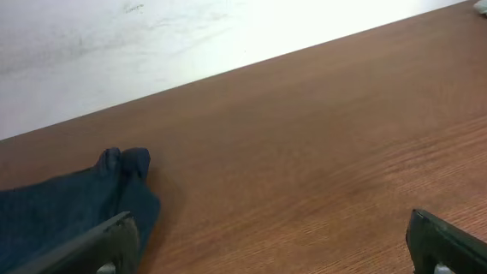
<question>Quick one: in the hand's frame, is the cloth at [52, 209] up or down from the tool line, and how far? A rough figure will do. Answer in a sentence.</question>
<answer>It's 6 in down in the gripper's frame.</answer>
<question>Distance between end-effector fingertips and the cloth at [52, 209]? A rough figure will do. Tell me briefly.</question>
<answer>Estimated at 13 in.</answer>
